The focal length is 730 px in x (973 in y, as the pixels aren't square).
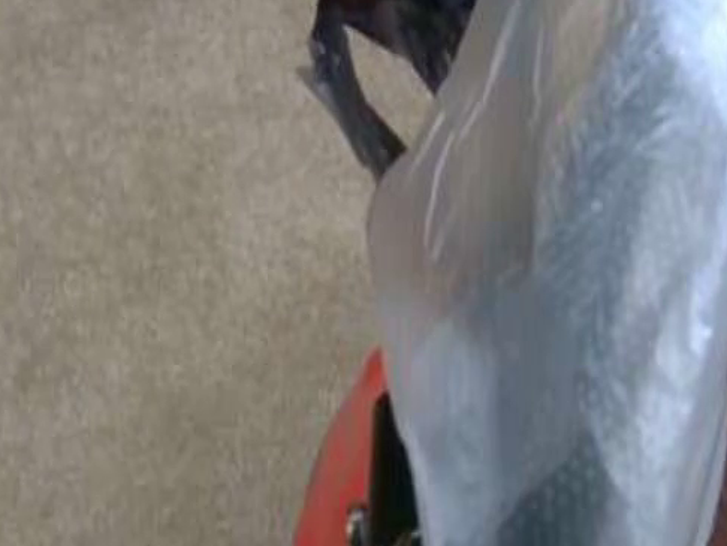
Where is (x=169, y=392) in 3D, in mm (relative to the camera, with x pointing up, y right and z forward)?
(-57, -121, 464)

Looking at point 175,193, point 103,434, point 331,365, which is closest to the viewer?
point 103,434

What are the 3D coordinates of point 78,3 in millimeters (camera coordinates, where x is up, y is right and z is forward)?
(166, -236, 645)

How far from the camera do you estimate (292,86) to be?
0.635 meters

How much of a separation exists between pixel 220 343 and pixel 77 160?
16.2 cm

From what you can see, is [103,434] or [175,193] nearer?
[103,434]

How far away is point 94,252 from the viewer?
0.513 meters

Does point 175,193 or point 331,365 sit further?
point 175,193

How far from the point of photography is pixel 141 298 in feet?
1.633

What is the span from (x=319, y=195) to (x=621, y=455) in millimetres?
494

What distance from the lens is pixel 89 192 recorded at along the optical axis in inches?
21.24

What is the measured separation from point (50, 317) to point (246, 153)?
176 millimetres

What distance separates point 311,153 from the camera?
59.6 cm

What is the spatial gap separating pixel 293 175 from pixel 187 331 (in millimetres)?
138

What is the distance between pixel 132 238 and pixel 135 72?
13.7 centimetres

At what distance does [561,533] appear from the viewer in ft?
0.291

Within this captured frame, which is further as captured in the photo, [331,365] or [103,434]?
[331,365]

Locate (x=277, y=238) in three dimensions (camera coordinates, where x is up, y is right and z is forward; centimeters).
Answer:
(1.8, -6.2, 54.3)

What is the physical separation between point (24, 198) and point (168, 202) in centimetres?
9.6

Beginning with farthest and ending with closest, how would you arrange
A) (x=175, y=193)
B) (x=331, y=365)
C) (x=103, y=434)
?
(x=175, y=193)
(x=331, y=365)
(x=103, y=434)

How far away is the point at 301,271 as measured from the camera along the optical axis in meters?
0.531

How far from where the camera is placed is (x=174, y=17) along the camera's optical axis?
655mm

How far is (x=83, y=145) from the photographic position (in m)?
0.561
